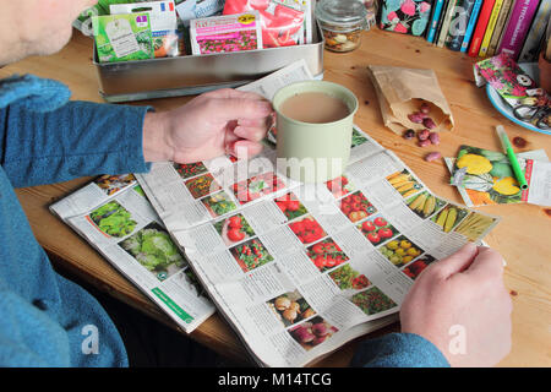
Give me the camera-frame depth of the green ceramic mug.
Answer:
791 millimeters
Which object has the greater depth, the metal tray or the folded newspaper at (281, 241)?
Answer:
the metal tray
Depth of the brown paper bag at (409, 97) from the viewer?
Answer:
893 millimeters
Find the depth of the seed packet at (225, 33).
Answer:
913 millimeters
